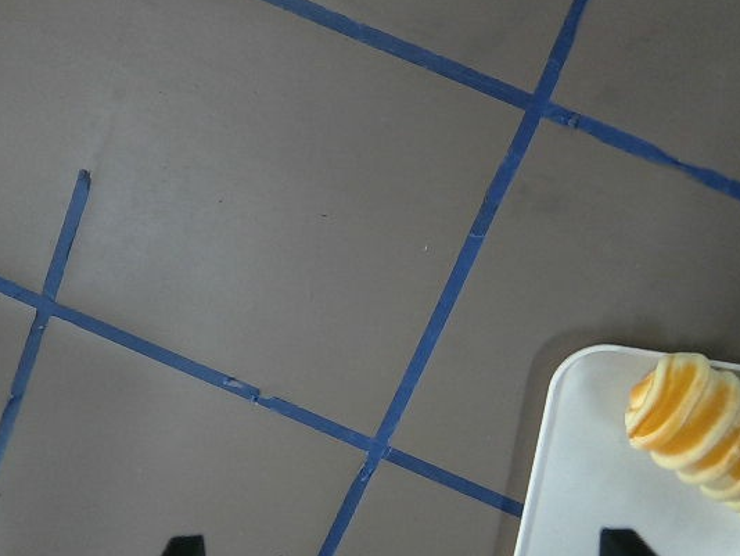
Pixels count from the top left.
the plate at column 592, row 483 left or right of hand - Right.
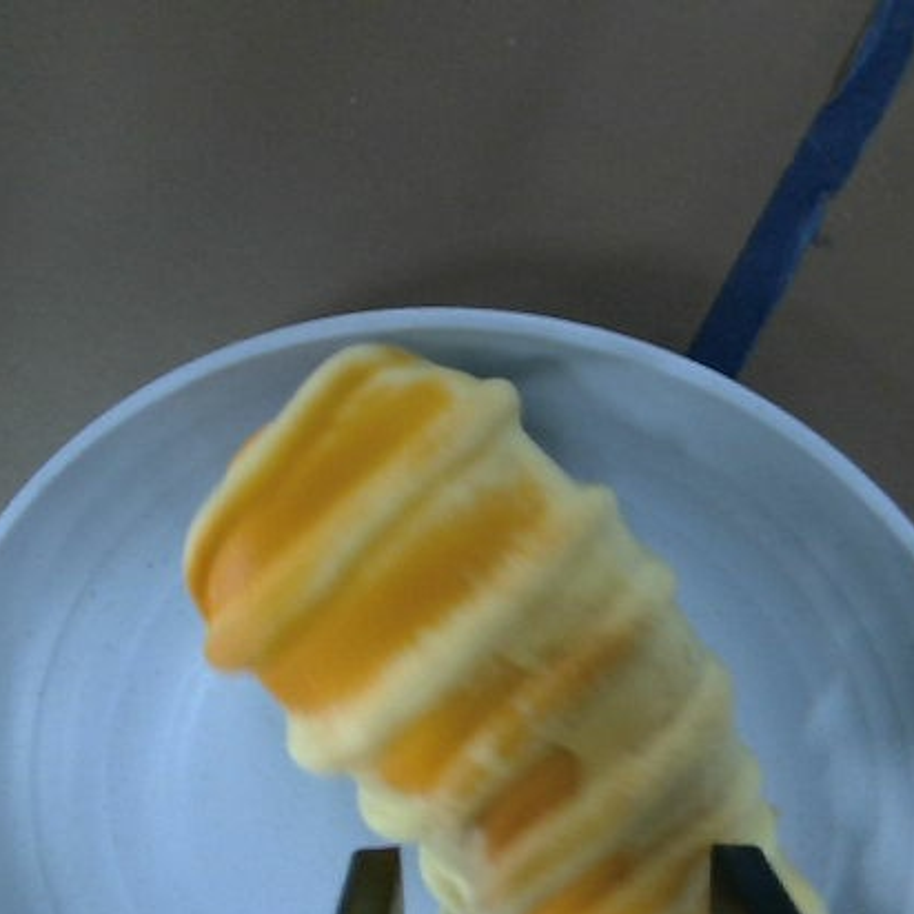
the plate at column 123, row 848 left or right of hand - Left.
